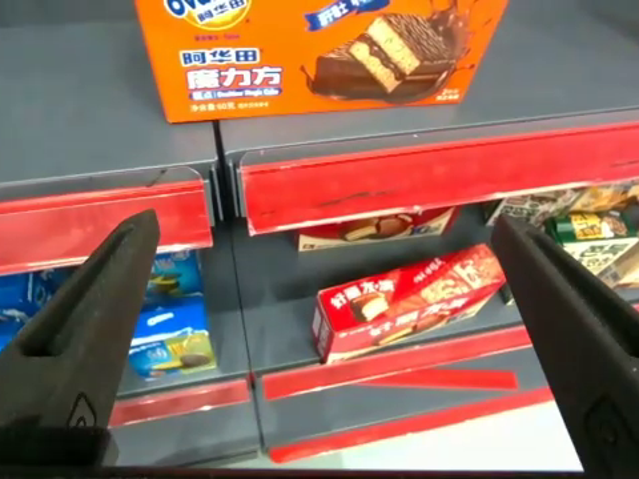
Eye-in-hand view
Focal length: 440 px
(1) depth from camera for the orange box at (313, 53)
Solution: 23.4cm
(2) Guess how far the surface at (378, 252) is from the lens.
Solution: 69.9cm
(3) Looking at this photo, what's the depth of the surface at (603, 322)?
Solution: 8.9cm
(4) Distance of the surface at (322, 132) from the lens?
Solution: 25.9cm
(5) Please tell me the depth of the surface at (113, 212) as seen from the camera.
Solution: 23.4cm
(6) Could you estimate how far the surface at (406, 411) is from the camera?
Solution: 94.2cm
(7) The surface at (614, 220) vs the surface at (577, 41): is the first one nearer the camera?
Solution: No
